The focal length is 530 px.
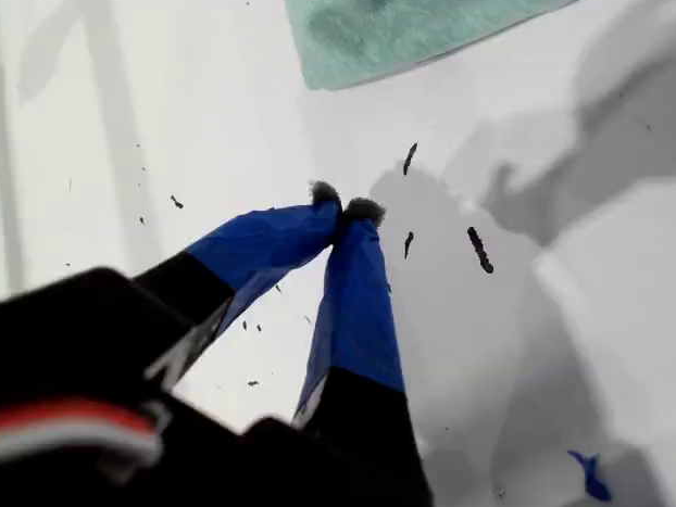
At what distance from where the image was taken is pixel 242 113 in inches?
8.58

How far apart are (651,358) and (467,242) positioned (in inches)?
2.35

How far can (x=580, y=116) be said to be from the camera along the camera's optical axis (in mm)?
147

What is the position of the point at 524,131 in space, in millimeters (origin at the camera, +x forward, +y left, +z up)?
(156, -54, 35)

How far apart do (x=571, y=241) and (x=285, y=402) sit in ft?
0.443

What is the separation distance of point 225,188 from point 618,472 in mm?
176

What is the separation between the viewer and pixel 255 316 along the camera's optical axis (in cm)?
23.1

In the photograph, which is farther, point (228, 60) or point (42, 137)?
point (42, 137)

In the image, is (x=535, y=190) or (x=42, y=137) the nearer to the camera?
(x=535, y=190)

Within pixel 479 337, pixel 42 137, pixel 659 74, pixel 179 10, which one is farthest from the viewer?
pixel 42 137

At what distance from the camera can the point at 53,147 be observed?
32.9 centimetres

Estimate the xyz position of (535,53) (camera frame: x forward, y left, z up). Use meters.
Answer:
(0.151, -0.055, 0.056)

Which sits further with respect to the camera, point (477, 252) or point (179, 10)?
point (179, 10)

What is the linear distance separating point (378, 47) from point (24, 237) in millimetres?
307

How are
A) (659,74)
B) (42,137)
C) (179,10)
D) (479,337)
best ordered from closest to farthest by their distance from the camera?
(659,74) → (479,337) → (179,10) → (42,137)

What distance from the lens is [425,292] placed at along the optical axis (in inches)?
7.19

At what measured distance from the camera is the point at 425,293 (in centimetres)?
18.3

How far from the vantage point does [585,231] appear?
15.1cm

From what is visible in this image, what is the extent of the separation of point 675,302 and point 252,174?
0.503 feet

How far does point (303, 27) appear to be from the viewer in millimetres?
192

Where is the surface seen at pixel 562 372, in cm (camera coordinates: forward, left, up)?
(16.1, -6.7, -3.6)

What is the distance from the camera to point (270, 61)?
20.5 centimetres

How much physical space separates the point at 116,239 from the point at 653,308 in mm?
258
